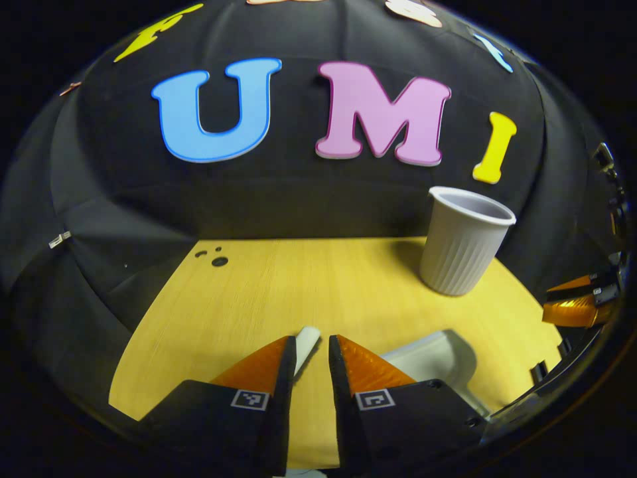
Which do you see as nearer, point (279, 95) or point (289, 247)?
point (279, 95)

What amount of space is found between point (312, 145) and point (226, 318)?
1.614 feet

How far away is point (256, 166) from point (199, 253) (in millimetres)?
392

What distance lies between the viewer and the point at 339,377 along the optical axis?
8.7 centimetres

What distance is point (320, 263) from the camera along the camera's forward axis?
582 mm

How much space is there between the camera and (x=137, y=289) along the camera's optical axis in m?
0.465

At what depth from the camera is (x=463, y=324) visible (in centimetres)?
35.7

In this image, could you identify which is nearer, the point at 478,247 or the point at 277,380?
the point at 277,380

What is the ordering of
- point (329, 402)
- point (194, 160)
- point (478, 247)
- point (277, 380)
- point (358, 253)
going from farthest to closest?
point (358, 253) → point (194, 160) → point (478, 247) → point (329, 402) → point (277, 380)

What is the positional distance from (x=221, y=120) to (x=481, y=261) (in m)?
0.692

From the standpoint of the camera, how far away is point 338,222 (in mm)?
617

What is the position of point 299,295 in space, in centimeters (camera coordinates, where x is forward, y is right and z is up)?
(47.2, -4.3, -14.7)

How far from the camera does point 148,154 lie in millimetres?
405

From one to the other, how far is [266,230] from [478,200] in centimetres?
61.6

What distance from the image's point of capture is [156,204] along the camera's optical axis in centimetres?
51.8

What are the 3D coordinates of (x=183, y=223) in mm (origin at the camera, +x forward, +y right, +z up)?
(583, -433, 60)

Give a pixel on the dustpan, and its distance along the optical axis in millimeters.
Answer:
(433, 358), 295 millimeters

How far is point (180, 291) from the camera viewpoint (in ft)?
1.529
